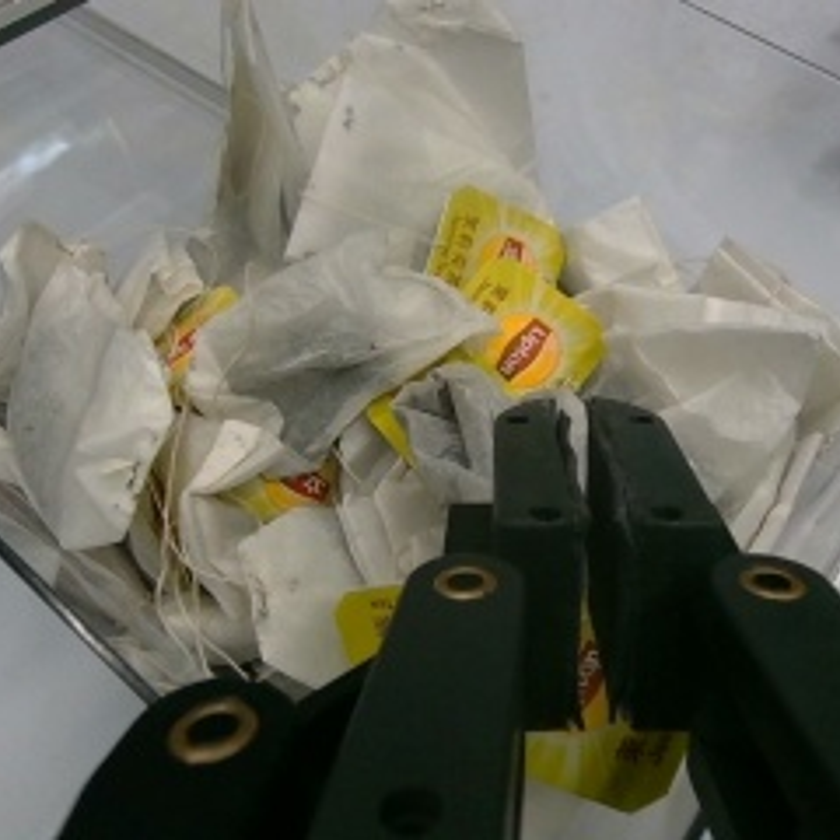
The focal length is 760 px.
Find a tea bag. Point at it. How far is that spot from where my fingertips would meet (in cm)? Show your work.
Where the fingertips would meet: pixel (566, 464), depth ~ 11.2 cm
Tea bag: pixel (344, 323), depth ~ 13.8 cm
Forward = object depth - fingertip depth = 13.8 - 11.2 = 2.6 cm
Right of the fingertips ~ -3.8 cm
Down from the fingertips ~ -2.4 cm
Straight-line distance = sqrt(forward**2 + right**2 + down**2) = sqrt(2.6**2 + (-3.8)**2 + (-2.4)**2) = 5.2 cm
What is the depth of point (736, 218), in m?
0.25
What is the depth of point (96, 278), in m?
0.15
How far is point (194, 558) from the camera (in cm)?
12.5
